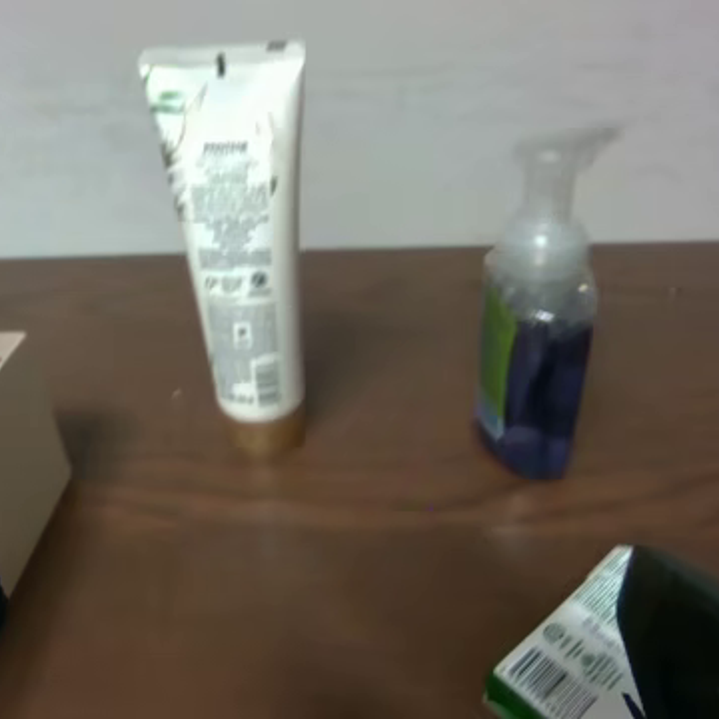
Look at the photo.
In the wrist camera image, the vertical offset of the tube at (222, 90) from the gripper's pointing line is 6.0 centimeters up.
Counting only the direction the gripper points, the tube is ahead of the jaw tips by 23.4 centimeters.
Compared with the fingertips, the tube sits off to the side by 3.5 centimeters to the left.
